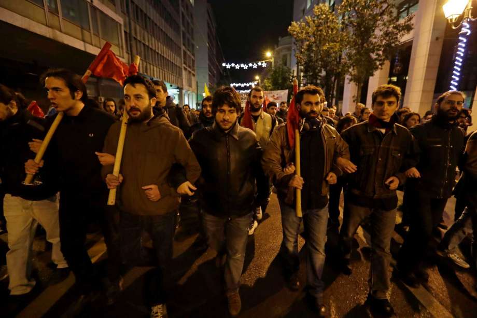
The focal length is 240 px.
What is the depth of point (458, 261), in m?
3.387
